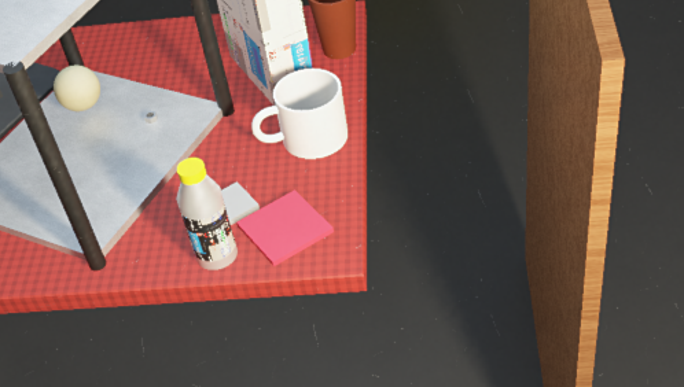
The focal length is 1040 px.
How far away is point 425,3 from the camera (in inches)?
104.00

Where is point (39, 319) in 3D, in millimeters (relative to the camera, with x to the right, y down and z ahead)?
(-597, 247, 2031)

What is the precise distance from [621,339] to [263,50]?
2.901 feet

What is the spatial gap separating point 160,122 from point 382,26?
1.27 metres

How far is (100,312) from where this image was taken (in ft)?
6.64

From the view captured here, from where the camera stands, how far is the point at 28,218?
4.288ft

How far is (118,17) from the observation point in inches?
108.77

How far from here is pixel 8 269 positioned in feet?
4.15

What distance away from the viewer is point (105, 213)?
51.09 inches

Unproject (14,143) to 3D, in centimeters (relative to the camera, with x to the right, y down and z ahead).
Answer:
(-44.8, -6.8, 141.9)

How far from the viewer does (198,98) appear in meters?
1.44

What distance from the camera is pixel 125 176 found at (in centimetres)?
134.3

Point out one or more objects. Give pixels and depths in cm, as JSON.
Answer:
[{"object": "cup", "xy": [334, 15], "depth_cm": 142.7}, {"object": "bottle", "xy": [205, 216], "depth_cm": 116.3}, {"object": "box", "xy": [257, 0], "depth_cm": 129.9}]
